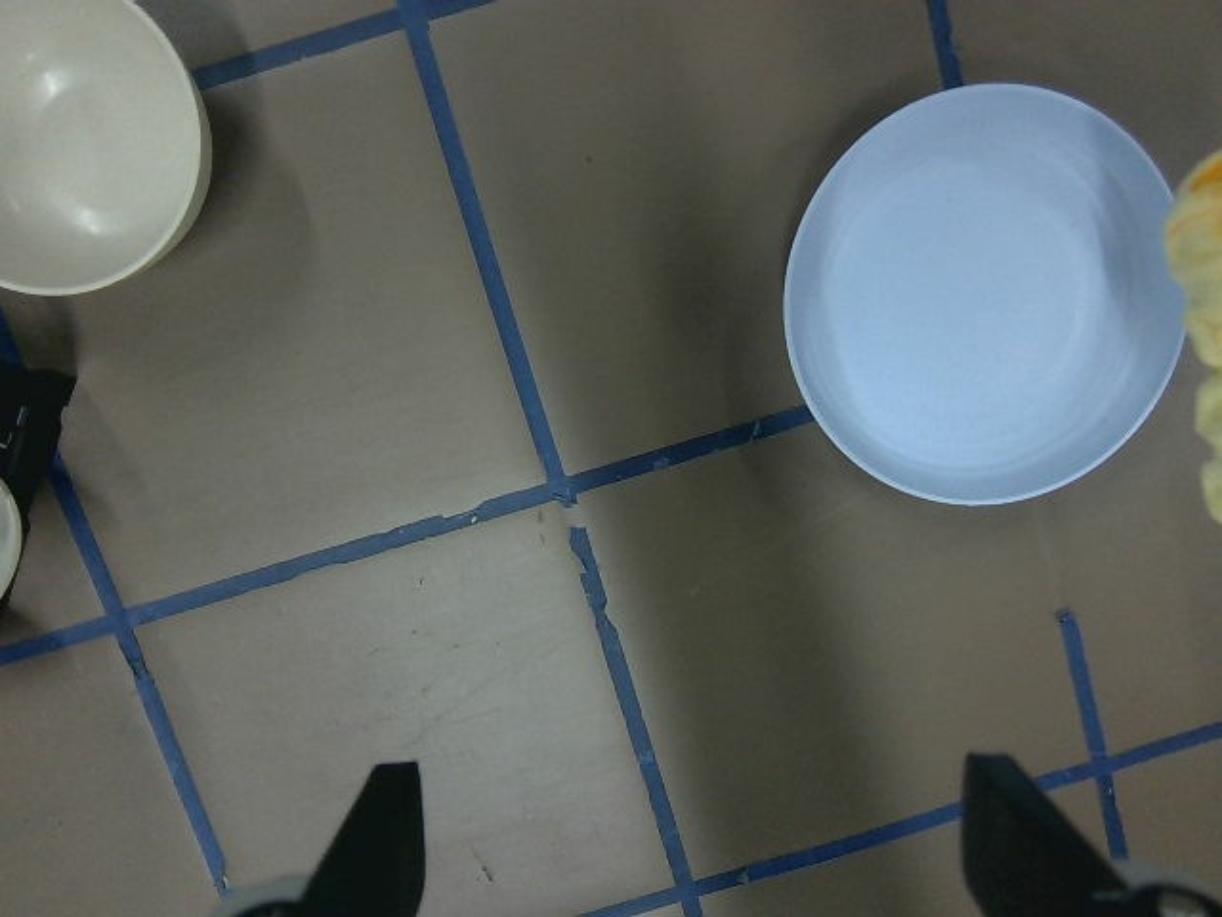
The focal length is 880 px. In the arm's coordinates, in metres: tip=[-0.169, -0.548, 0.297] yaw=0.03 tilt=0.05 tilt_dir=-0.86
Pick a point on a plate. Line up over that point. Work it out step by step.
Plate: pixel (986, 304)
Going straight down, the gripper lands at: (621, 488)
Offset right in the picture ≈ 0.187 m
Offset up in the picture ≈ 0.091 m
Picture right, in the arm's axes = (cos(yaw), sin(yaw)) = (cos(0.03), sin(0.03)) = (1.000, 0.030)
Picture up, in the arm's axes = (-sin(yaw), cos(yaw)) = (-0.030, 1.000)
Move = offset right × picture right + offset up × picture up = 0.187 × (1.000, 0.030) + 0.091 × (-0.030, 1.000) = (0.184, 0.097) m
New position = tip + move = (-0.169, -0.548) + (0.184, 0.097) = (0.015, -0.451) m
Length of the move = √(0.184² + 0.097²) = 0.208 m
Already lined up (within 0.02 m)? 0.208 ≥ 0.02, so no
